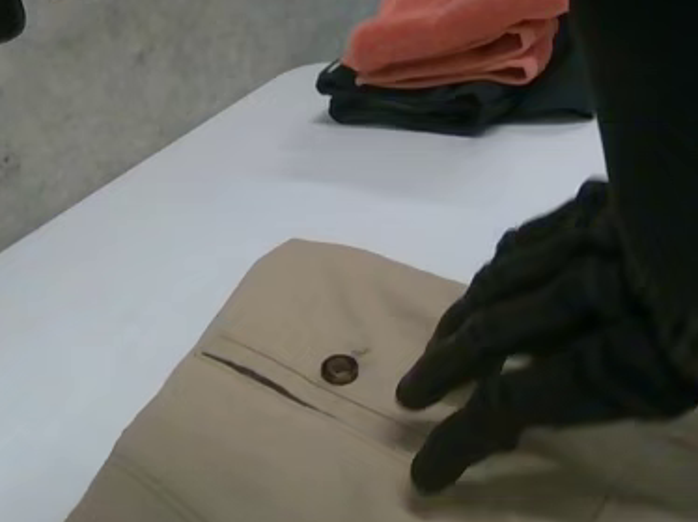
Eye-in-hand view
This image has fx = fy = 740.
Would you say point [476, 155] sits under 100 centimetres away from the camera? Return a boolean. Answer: true
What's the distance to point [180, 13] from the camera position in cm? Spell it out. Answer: eighty-three centimetres
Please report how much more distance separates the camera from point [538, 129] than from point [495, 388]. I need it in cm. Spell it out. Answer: thirty-seven centimetres
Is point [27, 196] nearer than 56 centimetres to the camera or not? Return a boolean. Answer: false
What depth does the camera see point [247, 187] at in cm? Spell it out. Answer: sixty-six centimetres
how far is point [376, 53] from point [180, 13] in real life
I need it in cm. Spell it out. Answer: thirty-two centimetres
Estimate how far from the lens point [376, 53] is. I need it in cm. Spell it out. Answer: sixty-four centimetres
